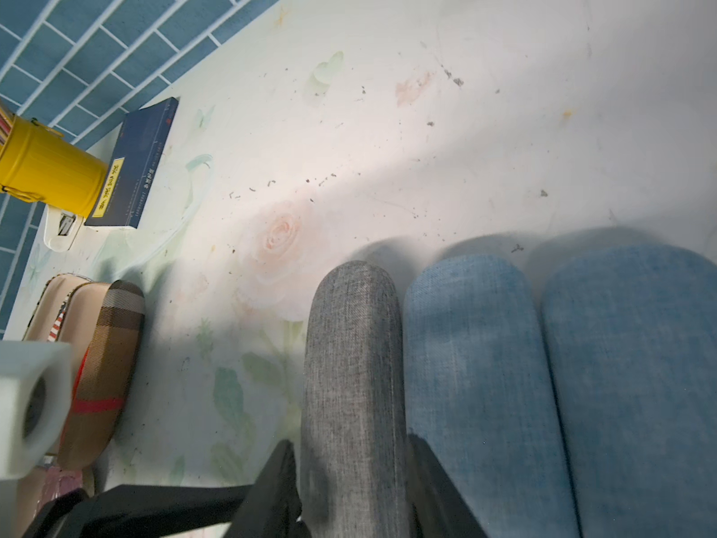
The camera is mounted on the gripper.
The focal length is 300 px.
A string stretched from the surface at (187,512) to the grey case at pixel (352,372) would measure 8.7 cm.
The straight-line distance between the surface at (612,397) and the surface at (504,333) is 3.9 cm.
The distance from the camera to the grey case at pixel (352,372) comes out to 15.2 cm.
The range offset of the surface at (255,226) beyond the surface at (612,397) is 17.3 cm.
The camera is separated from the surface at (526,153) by 18.8 cm.
